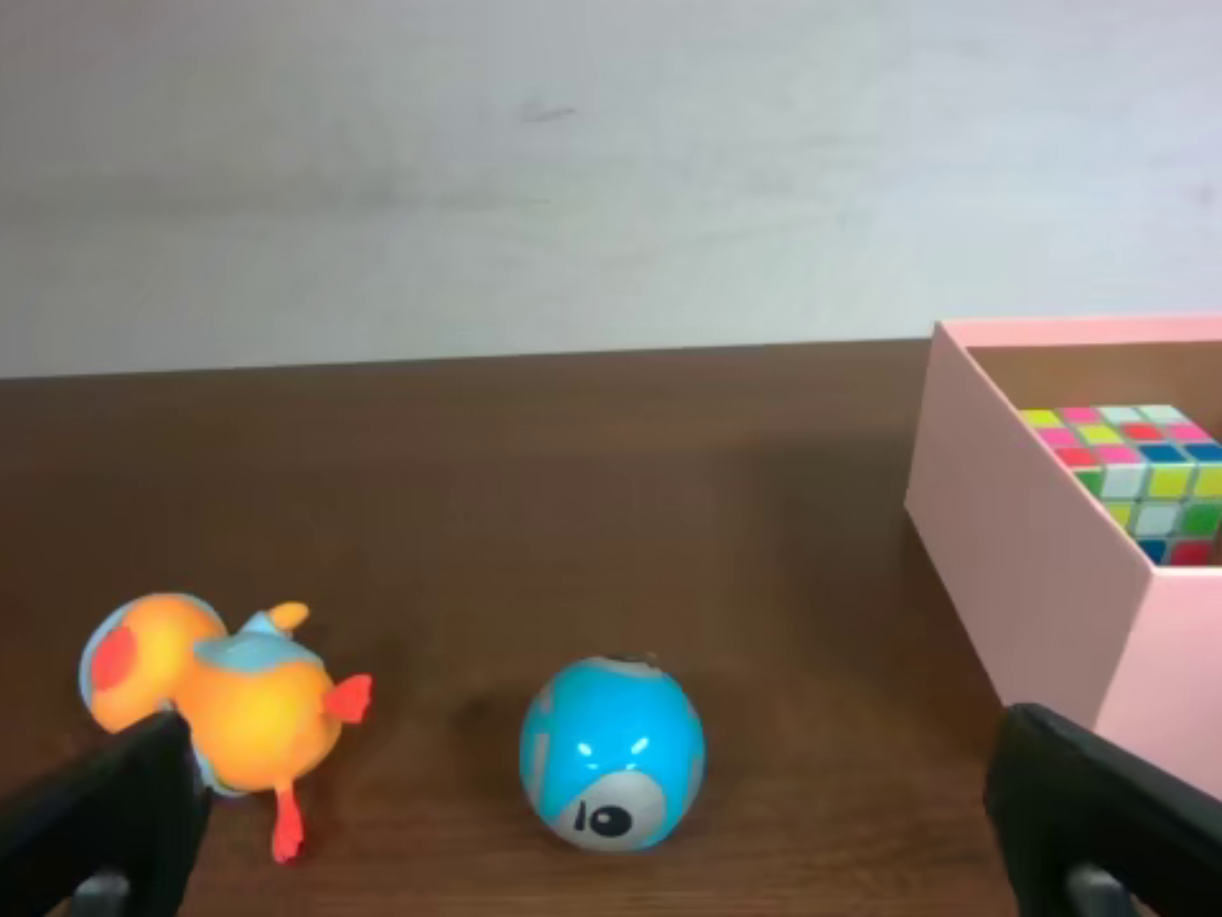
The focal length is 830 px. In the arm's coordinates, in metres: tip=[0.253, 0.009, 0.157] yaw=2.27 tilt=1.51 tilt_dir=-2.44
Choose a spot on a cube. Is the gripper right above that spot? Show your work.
Cube: at (1136, 449)
Spot straight below the gripper: below the picture
Error right in the picture ~ 0.228 m
Error up in the picture ~ 0.245 m
Picture right, in the arm's axes = (cos(yaw), sin(yaw)) = (cos(2.27), sin(2.27)) = (-0.644, 0.765)
Picture up, in the arm's axes = (-sin(yaw), cos(yaw)) = (-0.765, -0.644)
Move = error right * picture right + error up * picture up = 0.228 * (-0.644, 0.765) + 0.245 * (-0.765, -0.644) = (-0.334, 0.017) m
New position = tip + move = (0.253, 0.009) + (-0.334, 0.017) = (-0.081, 0.026) m
Distance to move = sqrt((-0.334)**2 + 0.017**2) = 0.334 m
Lined up (within 0.02 m)? 0.334 >= 0.02, so no
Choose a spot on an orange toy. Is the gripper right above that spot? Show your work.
Orange toy: at (248, 686)
Spot straight below the gripper: below the picture
Error right in the picture ~ -0.122 m
Error up in the picture ~ 0.134 m
Picture right, in the arm's axes = (cos(yaw), sin(yaw)) = (cos(2.27), sin(2.27)) = (-0.644, 0.765)
Picture up, in the arm's axes = (-sin(yaw), cos(yaw)) = (-0.765, -0.644)
Move = error right * picture right + error up * picture up = -0.122 * (-0.644, 0.765) + 0.134 * (-0.765, -0.644) = (-0.024, -0.180) m
New position = tip + move = (0.253, 0.009) + (-0.024, -0.180) = (0.229, -0.171) m
Distance to move = sqrt((-0.024)**2 + (-0.180)**2) = 0.182 m
Lined up (within 0.02 m)? 0.182 >= 0.02, so no
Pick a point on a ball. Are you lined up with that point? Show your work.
Ball: at (609, 727)
Spot straight below the gripper: below the picture
Error right in the picture ~ -0.002 m
Error up in the picture ~ 0.106 m
Picture right, in the arm's axes = (cos(yaw), sin(yaw)) = (cos(2.27), sin(2.27)) = (-0.644, 0.765)
Picture up, in the arm's axes = (-sin(yaw), cos(yaw)) = (-0.765, -0.644)
Move = error right * picture right + error up * picture up = -0.002 * (-0.644, 0.765) + 0.106 * (-0.765, -0.644) = (-0.080, -0.070) m
New position = tip + move = (0.253, 0.009) + (-0.080, -0.070) = (0.173, -0.061) m
Distance to move = sqrt((-0.080)**2 + (-0.070)**2) = 0.106 m
Lined up (within 0.02 m)? 0.106 >= 0.02, so no
